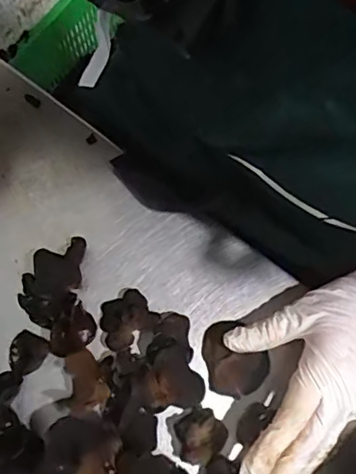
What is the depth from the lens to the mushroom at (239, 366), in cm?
37.2
